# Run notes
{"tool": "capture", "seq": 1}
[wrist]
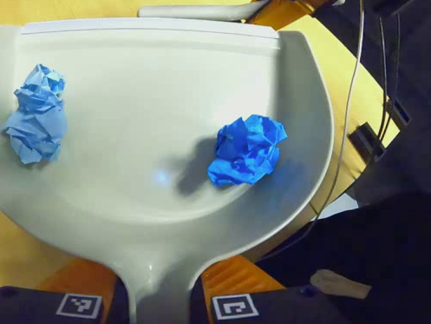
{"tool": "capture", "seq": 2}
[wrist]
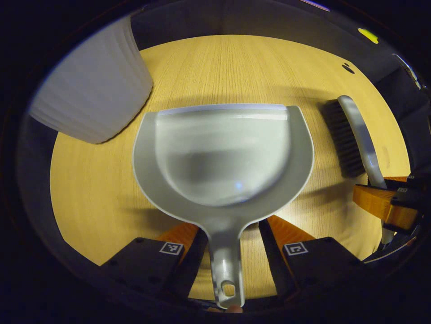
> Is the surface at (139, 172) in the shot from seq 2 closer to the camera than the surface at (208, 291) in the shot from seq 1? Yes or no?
no
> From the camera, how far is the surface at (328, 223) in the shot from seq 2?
0.126 metres
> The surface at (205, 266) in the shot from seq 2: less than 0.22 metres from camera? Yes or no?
yes
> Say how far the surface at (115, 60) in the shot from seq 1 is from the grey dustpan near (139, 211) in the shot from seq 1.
0.098 metres
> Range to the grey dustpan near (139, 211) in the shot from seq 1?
0.142 metres
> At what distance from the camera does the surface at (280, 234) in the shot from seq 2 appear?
0.088 metres
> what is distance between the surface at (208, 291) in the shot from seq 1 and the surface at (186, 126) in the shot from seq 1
0.099 metres
